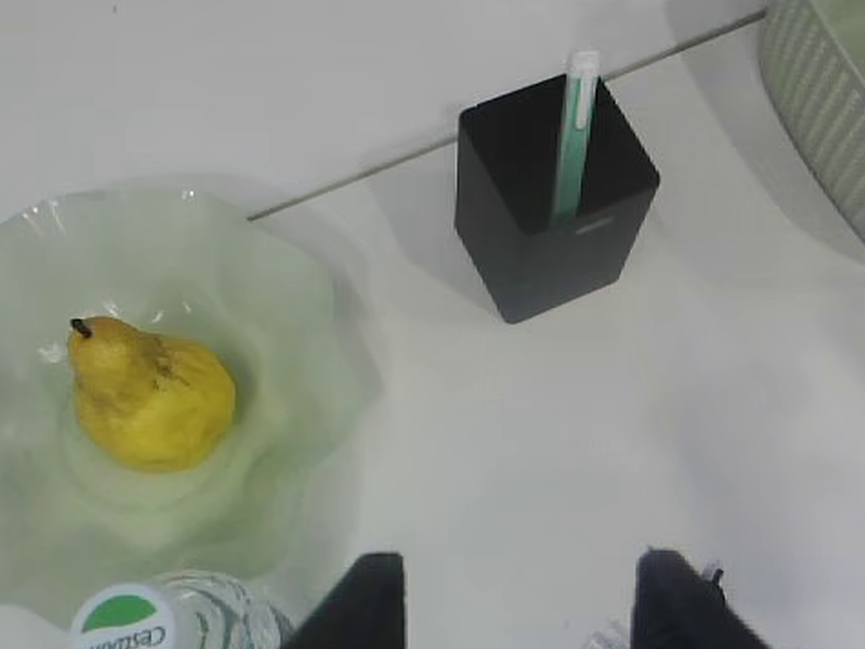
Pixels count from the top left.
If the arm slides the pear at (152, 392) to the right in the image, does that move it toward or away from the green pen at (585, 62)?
toward
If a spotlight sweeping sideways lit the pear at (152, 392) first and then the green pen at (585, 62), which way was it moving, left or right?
right
